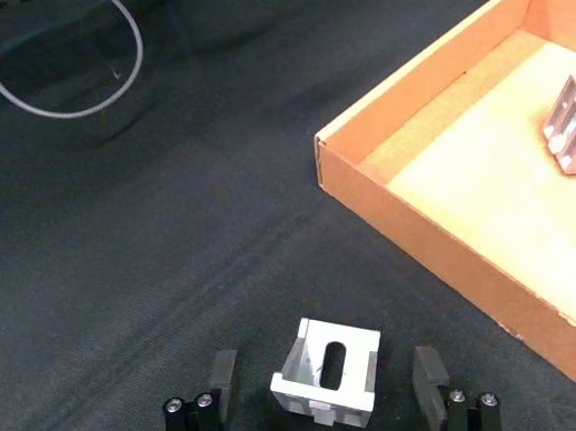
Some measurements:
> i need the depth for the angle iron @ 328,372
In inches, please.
7.3 in
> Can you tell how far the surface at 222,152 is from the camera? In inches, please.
10.3 in
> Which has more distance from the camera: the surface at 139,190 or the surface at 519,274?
The surface at 139,190
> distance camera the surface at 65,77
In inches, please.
12.3 in
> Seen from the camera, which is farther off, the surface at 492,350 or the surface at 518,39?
The surface at 518,39
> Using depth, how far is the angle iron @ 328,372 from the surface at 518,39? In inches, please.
10.2 in
